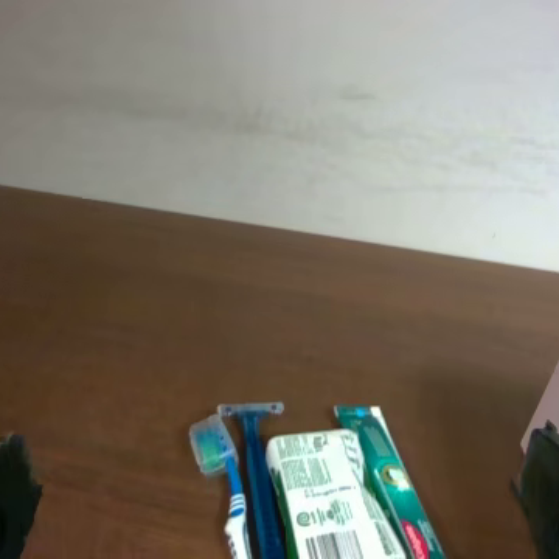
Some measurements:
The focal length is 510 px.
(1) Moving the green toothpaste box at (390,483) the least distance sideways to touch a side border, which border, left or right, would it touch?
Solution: right
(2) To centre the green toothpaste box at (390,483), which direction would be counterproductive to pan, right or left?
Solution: left
